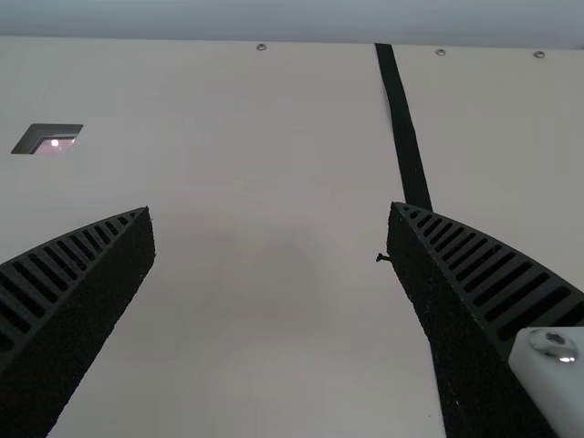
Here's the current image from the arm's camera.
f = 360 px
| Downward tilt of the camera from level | 54° |
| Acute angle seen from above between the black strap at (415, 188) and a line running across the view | 88° |
